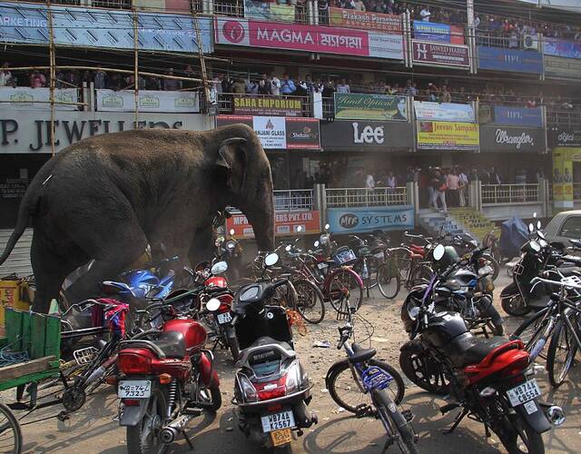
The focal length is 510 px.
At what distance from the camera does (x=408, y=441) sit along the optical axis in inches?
125

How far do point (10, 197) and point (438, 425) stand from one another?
16.0 meters

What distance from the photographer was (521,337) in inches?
221

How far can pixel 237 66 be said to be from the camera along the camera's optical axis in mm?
19281

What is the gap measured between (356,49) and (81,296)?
636 inches

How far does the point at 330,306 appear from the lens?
9.16 meters

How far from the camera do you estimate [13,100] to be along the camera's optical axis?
1355 cm

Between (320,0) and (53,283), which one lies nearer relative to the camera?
(53,283)

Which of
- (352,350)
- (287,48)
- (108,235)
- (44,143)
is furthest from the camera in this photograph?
(287,48)

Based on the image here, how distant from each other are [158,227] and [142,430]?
3848mm

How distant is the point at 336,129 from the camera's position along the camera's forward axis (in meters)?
18.0

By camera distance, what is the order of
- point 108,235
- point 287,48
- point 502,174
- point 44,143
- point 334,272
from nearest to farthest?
point 108,235
point 334,272
point 44,143
point 287,48
point 502,174

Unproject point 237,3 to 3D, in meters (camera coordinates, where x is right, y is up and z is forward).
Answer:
(-1.85, 7.78, 17.86)

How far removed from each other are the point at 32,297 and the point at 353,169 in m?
14.7

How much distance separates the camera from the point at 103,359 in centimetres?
448

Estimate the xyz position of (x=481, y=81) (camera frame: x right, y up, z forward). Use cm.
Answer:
(903, 689, 2428)

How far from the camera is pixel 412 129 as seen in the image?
19.4m

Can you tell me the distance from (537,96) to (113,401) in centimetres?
2661

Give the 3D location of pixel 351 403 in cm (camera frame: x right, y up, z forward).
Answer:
(53, -153, 445)

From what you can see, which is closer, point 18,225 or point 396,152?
point 18,225

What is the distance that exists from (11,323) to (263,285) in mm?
2120

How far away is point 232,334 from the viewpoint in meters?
5.38

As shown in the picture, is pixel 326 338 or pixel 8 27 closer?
pixel 326 338
